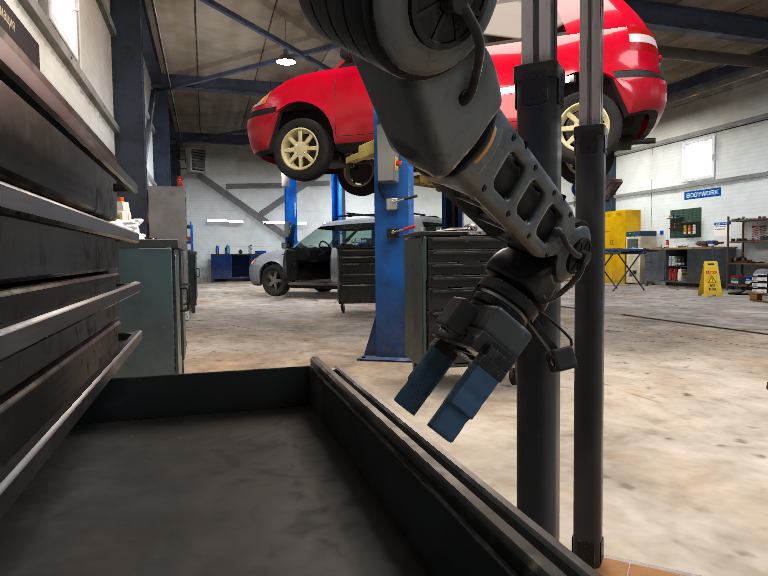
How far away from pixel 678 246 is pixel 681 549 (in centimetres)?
1275.1

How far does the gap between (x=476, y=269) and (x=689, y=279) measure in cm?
1094.0

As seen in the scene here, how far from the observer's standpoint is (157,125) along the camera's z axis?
12.251 m

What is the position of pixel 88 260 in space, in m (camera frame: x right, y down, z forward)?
(-0.273, -0.025, 0.543)

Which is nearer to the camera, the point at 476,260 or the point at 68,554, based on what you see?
the point at 68,554

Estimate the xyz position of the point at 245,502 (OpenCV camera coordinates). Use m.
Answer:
(-0.114, 0.176, 0.483)

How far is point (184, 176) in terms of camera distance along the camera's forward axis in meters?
18.350

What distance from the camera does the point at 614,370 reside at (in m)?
3.793

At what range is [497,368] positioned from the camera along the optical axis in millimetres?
557

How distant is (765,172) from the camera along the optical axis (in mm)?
11371

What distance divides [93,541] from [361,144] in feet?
15.848

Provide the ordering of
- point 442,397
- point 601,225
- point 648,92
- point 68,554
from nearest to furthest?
point 68,554, point 601,225, point 442,397, point 648,92

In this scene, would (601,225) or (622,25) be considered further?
(622,25)

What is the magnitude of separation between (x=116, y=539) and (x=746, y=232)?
1375.1 centimetres

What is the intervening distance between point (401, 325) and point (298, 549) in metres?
3.857

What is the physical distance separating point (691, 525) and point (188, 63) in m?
12.261

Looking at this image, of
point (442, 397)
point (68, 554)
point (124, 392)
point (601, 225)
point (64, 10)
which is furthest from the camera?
point (64, 10)

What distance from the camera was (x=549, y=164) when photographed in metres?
0.739

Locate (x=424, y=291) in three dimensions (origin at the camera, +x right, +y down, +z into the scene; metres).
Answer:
(0.221, 0.019, 3.209)

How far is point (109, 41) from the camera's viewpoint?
6.762 m

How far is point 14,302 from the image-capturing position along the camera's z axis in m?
0.331

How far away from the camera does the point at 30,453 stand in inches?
10.58

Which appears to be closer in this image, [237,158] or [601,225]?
[601,225]
